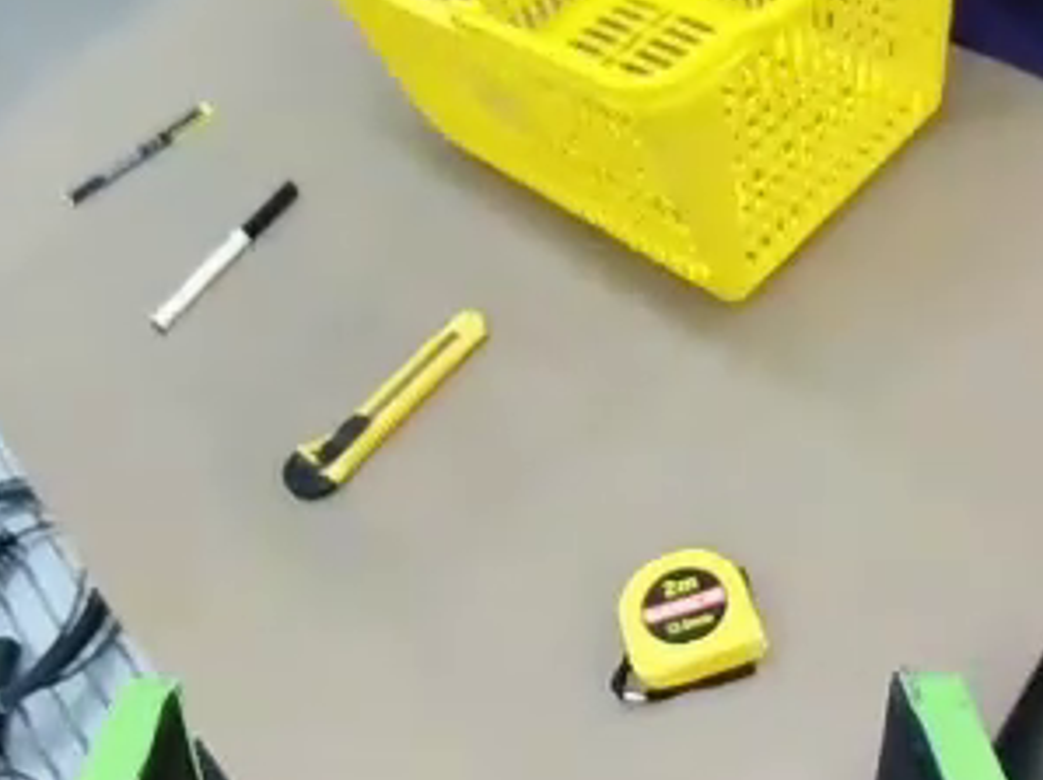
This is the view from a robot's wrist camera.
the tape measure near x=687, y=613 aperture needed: 60 mm.
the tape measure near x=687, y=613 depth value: 547 mm.
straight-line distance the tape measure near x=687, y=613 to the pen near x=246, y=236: 437 mm.
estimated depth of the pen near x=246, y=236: 846 mm.
